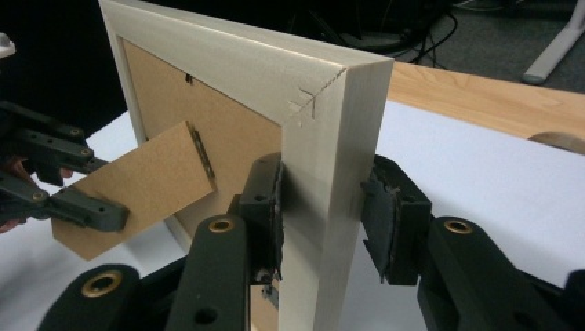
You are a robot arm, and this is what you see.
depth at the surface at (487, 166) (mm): 252
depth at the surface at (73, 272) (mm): 305
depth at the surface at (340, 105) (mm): 73
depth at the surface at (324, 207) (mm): 86
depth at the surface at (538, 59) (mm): 1154
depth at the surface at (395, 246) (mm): 77
